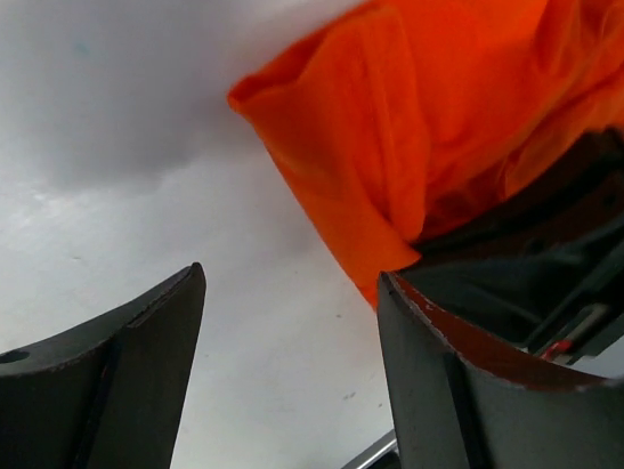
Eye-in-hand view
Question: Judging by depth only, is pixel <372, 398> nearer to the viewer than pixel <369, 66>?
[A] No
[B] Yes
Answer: [A]

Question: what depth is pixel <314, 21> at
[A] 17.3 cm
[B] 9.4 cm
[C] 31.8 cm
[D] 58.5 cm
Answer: [A]

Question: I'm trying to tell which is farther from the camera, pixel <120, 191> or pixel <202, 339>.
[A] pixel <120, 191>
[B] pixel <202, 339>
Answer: [B]

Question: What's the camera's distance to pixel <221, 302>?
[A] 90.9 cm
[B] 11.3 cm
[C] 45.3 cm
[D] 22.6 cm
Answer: [D]

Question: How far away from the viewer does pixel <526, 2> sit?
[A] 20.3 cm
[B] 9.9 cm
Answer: [A]

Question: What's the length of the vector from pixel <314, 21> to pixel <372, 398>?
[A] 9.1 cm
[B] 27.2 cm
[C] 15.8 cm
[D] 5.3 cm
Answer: [B]

